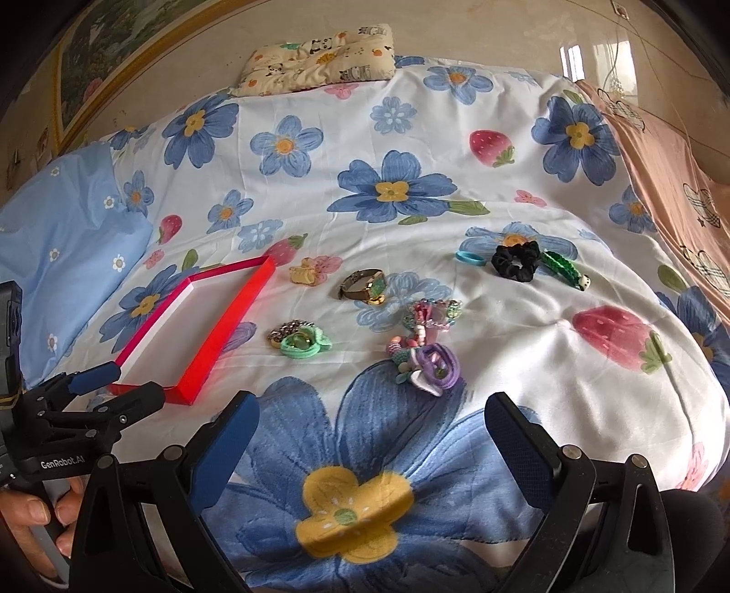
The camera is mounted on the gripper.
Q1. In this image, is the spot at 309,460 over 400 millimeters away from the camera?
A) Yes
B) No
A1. B)

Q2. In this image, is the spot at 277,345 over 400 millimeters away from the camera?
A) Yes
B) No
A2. B)

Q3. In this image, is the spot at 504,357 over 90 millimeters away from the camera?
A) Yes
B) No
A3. A)

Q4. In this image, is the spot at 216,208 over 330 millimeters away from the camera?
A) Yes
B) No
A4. A)

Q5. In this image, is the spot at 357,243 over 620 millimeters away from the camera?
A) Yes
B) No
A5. B)

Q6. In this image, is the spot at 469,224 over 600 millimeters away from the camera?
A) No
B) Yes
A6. A)

